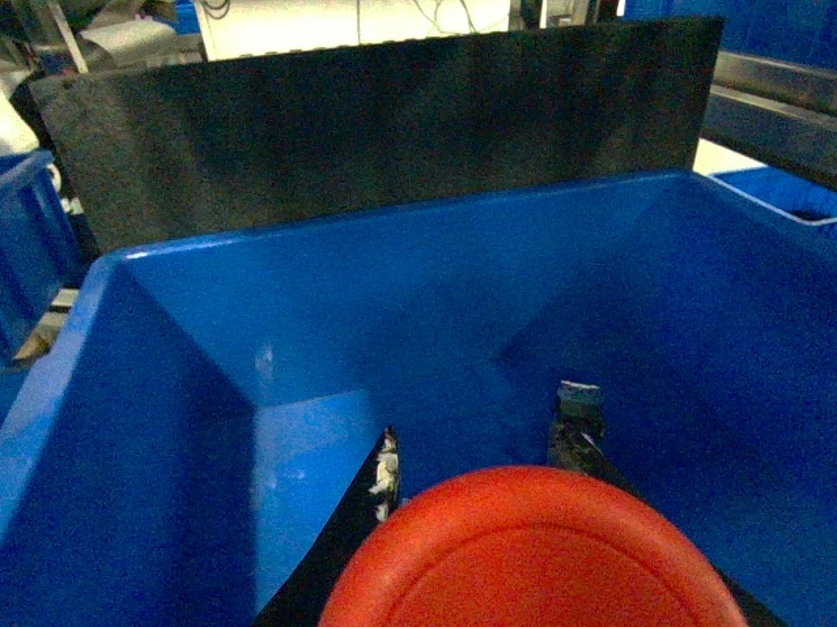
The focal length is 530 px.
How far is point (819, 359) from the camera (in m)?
0.347
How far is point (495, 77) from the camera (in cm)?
37.7
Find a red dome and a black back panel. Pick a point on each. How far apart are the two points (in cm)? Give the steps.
Red dome: pixel (535, 547), depth ≈ 6.6 cm
Black back panel: pixel (379, 124), depth ≈ 37.3 cm
Difference in the image plane ≈ 17.5 cm
Depth difference = 37.3 - 6.6 = 30.7 cm
Straight-line distance = √(difference in the image plane² + depth difference²) = √(17.5² + 30.7²) = 35.3 cm
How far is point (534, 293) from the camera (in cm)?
46.8
